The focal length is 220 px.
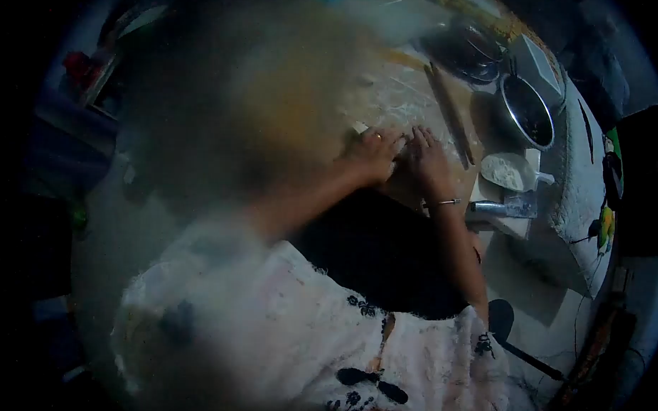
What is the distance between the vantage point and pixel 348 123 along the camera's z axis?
1.360ft

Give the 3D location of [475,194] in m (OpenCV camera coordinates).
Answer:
(0.336, -0.028, 0.423)

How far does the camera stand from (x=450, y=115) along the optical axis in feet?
1.42

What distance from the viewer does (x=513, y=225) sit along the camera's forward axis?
0.43 meters

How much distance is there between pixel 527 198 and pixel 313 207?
59.5 cm

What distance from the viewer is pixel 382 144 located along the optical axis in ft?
1.25

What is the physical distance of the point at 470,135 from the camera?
425mm

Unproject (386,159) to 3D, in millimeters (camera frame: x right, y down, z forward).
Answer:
(101, -83, 374)

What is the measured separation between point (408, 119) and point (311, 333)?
44.8 centimetres

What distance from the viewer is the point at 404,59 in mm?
449

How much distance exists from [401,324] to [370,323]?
0.03 m

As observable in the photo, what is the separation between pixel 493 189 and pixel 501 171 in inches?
2.05

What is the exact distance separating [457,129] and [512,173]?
0.20m

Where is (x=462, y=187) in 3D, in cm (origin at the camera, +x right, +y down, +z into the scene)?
(29.4, -4.2, 42.0)

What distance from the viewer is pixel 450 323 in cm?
19.7

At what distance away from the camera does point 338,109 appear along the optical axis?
1.385ft

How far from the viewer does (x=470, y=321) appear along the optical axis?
7.36 inches
